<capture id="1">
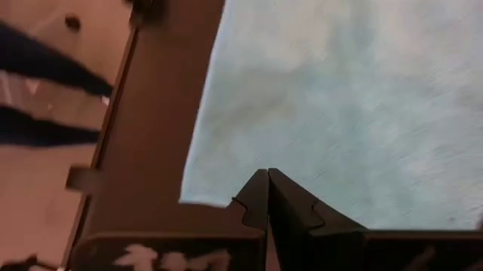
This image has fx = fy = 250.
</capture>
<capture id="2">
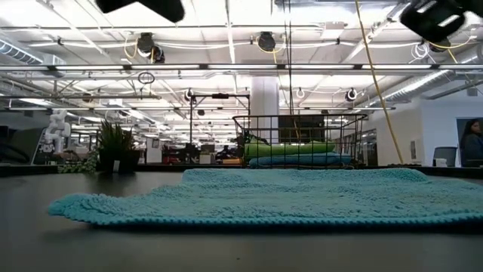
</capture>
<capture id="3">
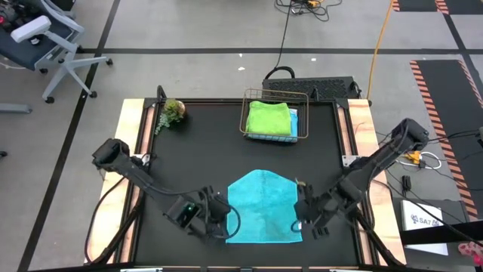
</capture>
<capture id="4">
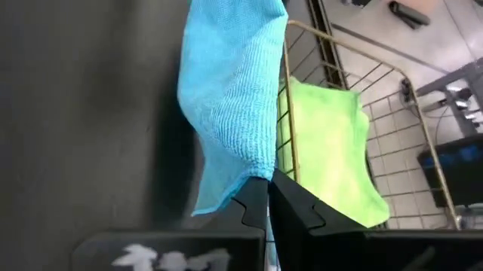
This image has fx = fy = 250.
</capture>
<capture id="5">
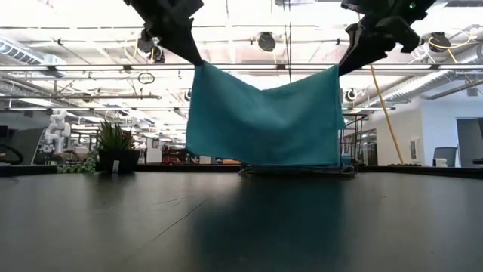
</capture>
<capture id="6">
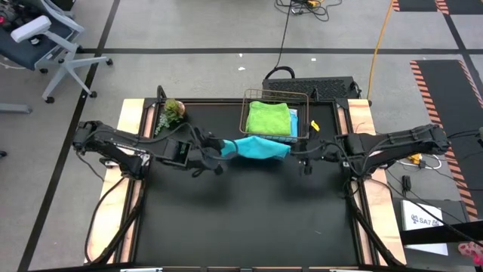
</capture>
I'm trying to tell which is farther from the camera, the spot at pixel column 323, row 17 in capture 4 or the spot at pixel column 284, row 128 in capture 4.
spot at pixel column 323, row 17 in capture 4
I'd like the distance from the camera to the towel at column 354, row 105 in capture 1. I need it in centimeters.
22.9
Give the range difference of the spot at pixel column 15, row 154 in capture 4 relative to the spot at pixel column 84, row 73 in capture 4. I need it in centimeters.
-5.2
